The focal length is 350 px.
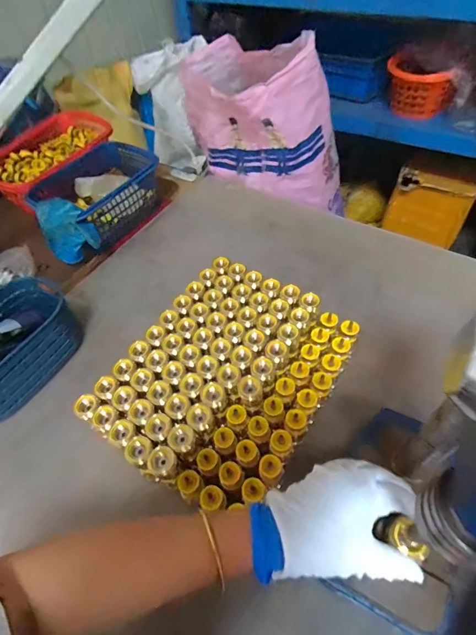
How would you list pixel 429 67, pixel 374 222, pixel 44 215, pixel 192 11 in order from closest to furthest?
1. pixel 44 215
2. pixel 429 67
3. pixel 192 11
4. pixel 374 222

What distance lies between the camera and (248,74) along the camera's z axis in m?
0.857

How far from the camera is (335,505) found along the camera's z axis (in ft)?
0.959

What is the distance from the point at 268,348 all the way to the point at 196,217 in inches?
18.00

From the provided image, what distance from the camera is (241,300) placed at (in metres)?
0.533

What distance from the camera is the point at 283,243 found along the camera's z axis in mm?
745

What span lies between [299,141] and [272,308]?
0.405 metres

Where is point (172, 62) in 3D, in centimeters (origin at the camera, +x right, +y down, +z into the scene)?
(-17.9, -69.9, 97.1)

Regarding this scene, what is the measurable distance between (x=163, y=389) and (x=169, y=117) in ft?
2.821

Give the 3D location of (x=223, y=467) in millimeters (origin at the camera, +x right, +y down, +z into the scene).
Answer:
(-17, 174, 411)

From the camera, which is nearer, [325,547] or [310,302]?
[325,547]

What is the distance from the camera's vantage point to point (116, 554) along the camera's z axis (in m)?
0.284

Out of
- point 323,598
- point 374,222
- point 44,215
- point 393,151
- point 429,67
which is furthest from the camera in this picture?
point 374,222

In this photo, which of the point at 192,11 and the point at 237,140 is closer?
the point at 237,140

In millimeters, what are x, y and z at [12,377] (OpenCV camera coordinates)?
(-316, 84, 496)

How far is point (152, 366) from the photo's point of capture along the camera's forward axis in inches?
18.66

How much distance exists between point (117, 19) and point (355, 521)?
4.295ft

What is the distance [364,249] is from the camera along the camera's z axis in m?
0.685

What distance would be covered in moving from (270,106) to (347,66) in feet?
2.092

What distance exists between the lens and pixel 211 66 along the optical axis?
909mm

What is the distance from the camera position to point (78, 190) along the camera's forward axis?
70.0 centimetres

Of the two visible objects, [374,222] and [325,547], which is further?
[374,222]

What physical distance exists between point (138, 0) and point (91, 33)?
281 mm
